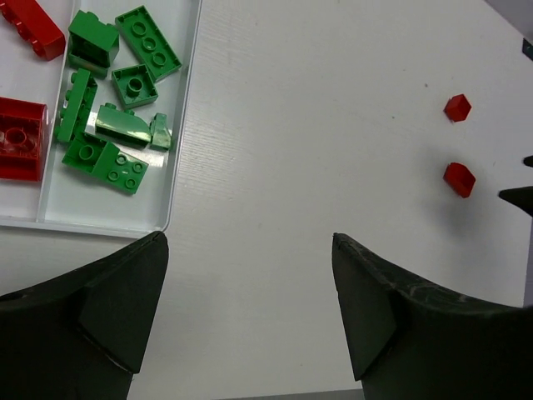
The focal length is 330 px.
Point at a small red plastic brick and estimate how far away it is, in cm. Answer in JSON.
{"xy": [460, 178], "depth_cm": 54.4}
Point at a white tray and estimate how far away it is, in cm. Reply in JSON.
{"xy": [69, 202], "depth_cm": 29.7}
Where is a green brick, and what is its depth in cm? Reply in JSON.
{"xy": [136, 24], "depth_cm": 31.4}
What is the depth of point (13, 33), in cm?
27.7
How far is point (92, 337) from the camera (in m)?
0.084
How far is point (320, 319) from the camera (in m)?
0.434
